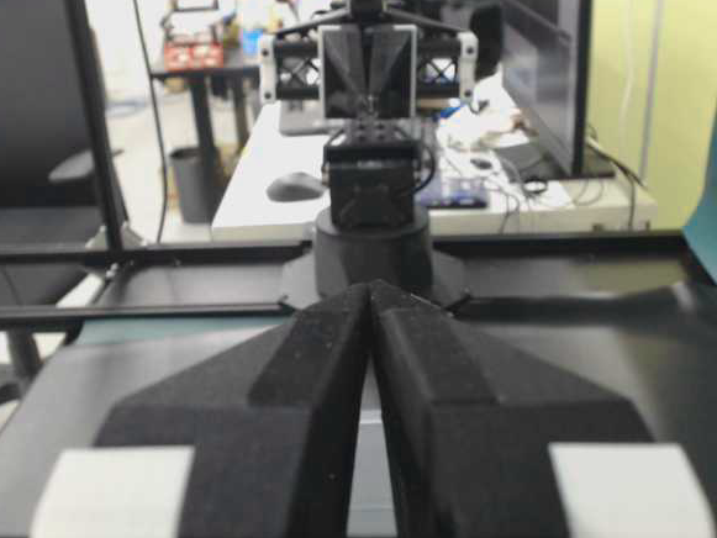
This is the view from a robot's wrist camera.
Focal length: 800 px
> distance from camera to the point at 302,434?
~3.1 in.
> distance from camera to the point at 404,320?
~4.8 in.
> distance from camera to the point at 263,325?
~29.8 in.
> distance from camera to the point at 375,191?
~27.7 in.
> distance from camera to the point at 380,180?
~27.6 in.
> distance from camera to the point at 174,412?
~3.3 in.
